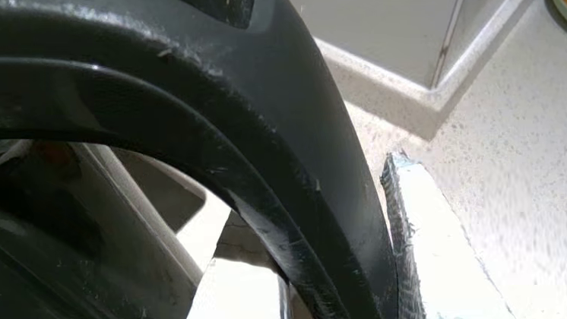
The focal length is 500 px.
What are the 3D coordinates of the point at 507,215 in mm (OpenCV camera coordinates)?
(191, 48, 417)

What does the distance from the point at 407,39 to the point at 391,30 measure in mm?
15

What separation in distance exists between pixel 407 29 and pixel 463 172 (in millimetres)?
136

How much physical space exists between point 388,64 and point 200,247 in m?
0.233

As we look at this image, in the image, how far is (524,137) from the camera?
471mm

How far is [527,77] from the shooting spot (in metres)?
0.522

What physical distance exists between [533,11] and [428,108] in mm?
253

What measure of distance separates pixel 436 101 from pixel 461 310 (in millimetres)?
393

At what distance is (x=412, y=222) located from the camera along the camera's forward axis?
0.302 ft

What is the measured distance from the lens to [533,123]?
48.2cm

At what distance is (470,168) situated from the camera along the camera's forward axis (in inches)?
17.66

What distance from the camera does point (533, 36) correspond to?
1.849 feet

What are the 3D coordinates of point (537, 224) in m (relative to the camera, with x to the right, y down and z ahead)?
(0.214, 0.055, 0.410)

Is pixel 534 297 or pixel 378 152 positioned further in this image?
pixel 378 152

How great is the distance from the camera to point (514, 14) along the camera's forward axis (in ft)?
1.780

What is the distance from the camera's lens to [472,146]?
46.5cm

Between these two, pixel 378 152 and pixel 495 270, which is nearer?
pixel 495 270

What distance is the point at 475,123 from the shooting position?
48.3 centimetres

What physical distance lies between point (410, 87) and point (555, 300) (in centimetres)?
21.3

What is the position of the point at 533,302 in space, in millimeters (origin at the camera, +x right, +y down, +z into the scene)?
(192, 110, 367)
